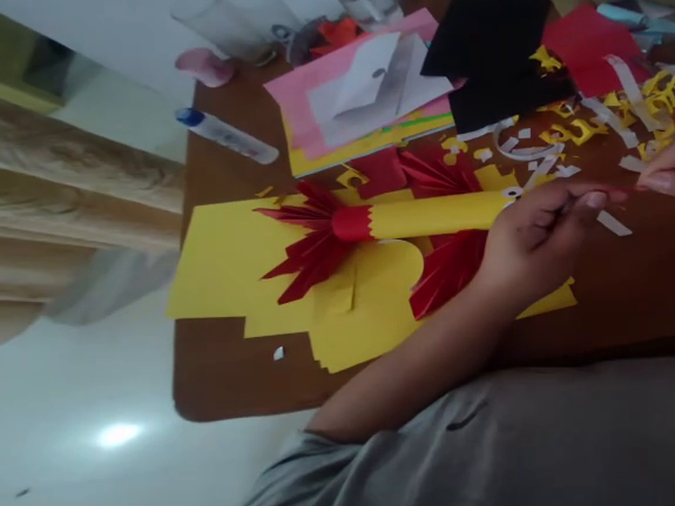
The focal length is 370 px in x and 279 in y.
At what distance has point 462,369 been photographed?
0.994 feet

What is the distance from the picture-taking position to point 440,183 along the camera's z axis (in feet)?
1.358

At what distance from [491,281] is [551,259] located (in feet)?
0.166

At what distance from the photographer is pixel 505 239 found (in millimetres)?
238

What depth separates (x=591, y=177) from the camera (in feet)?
1.091

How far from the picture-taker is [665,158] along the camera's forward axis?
168mm

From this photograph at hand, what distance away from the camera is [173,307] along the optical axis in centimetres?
63.3

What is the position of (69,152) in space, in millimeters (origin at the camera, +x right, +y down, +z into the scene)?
(-466, -259, 944)

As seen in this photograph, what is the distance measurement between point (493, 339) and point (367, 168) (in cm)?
34.0

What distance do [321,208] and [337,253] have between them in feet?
0.265

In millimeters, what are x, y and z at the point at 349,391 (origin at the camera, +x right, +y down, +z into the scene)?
(13, 153, 344)

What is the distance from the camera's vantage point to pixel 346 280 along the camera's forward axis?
1.581 feet

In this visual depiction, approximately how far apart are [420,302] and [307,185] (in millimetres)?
251

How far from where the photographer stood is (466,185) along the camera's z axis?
0.393m

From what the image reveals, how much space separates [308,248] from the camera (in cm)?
48.0

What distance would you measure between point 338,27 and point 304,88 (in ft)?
0.497

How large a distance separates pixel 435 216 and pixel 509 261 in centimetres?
16.8

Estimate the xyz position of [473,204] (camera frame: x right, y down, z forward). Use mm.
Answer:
(138, -69, 381)
